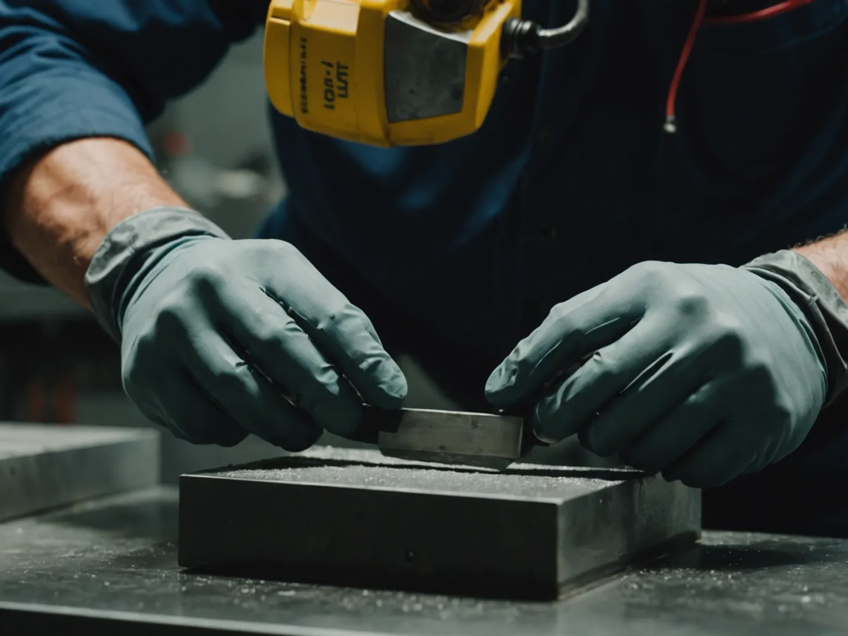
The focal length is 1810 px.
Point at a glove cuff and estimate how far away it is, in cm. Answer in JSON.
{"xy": [817, 312], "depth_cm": 91.4}
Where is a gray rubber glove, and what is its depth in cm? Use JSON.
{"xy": [688, 366], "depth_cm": 86.2}
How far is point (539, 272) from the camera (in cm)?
110.1
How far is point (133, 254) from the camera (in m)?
0.989
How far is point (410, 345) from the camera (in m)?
1.167
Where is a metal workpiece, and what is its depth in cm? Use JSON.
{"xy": [430, 524], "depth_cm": 81.6}
